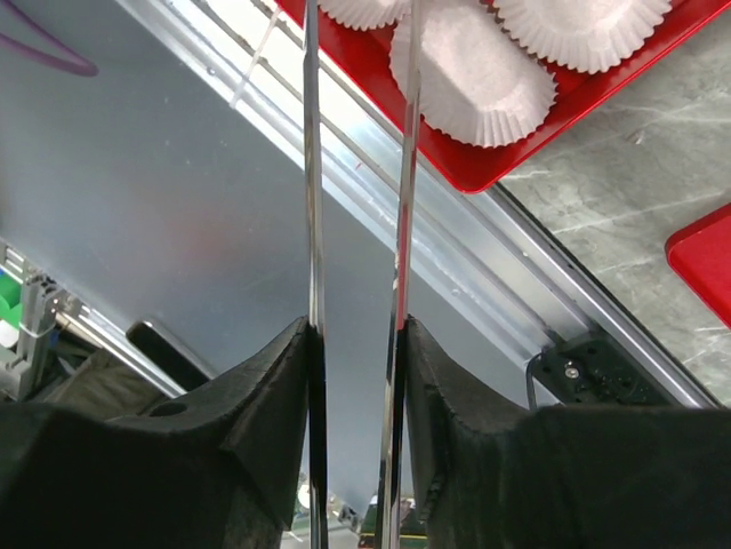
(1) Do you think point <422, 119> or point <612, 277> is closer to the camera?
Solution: point <422, 119>
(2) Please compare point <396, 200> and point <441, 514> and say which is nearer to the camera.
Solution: point <441, 514>
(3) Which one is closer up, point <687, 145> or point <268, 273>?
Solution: point <687, 145>
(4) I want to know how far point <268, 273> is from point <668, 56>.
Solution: around 0.333 meters
